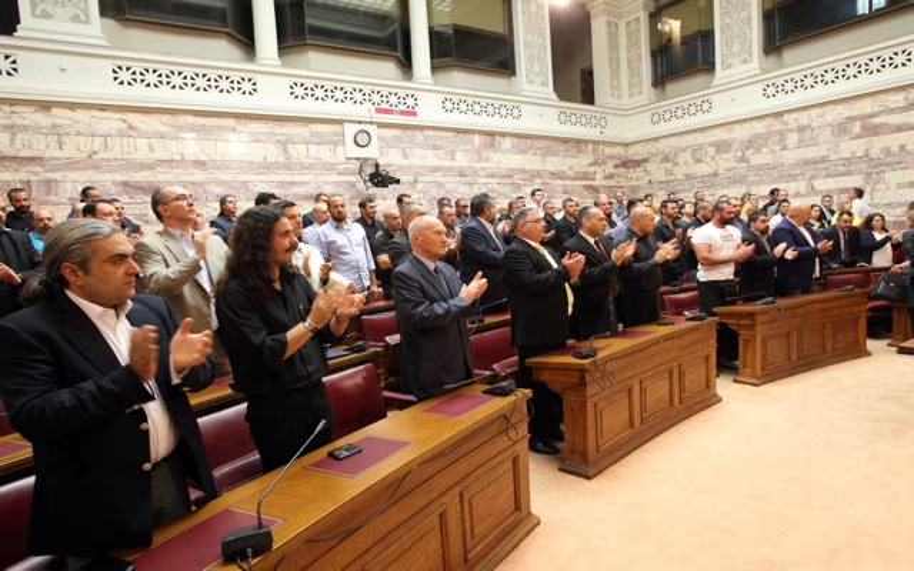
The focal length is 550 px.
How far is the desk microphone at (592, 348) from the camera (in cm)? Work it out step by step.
Opposite edges: (572, 355), (609, 333)
True size across the view ≈ 23.7 cm
Size in the image = √((609 - 572)² + (355 - 333)²) = 43 px
Distance from the camera = focal length × true size / size in the image = 550 × 23.7 / 43 = 303.1 cm
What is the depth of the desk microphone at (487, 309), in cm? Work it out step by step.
Opposite edges: (467, 321), (508, 302)
True size across the view ≈ 32.5 cm
Size in the image = √((508 - 467)² + (321 - 302)²) = 45 px
Distance from the camera = focal length × true size / size in the image = 550 × 32.5 / 45 = 397.2 cm
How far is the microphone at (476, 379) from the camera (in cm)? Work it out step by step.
Opposite edges: (443, 386), (503, 375)
True size across the view ≈ 27.9 cm
Size in the image = √((503 - 443)² + (386 - 375)²) = 61 px
Distance from the camera = focal length × true size / size in the image = 550 × 27.9 / 61 = 251.6 cm
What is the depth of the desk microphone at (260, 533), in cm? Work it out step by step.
Opposite edges: (328, 425), (221, 555)
True size across the view ≈ 37.4 cm
Size in the image = √((328 - 221)² + (555 - 425)²) = 168 px
Distance from the camera = focal length × true size / size in the image = 550 × 37.4 / 168 = 122.4 cm
